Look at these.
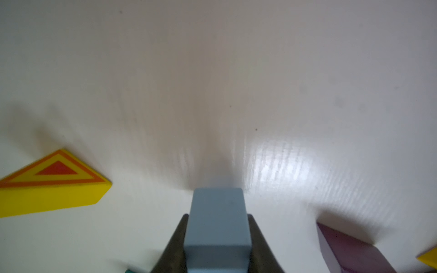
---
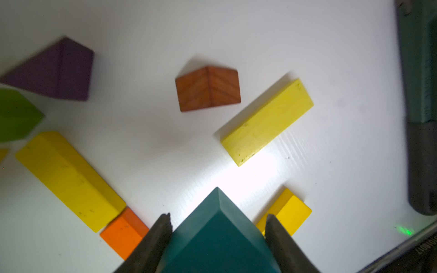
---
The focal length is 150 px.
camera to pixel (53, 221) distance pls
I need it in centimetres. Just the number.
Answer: 14.8
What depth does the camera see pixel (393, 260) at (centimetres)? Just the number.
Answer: 19.2
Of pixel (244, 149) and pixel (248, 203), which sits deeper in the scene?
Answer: pixel (248, 203)
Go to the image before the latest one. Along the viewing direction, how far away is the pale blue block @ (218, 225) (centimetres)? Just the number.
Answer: 7.3
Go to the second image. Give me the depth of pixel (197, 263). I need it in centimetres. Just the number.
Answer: 6.2
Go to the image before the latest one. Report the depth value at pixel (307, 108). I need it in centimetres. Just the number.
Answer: 8.4
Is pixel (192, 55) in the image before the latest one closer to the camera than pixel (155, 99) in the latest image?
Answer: yes
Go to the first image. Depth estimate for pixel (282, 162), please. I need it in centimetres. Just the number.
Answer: 9.8
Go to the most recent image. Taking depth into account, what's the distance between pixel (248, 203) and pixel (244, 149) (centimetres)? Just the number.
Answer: 6.2
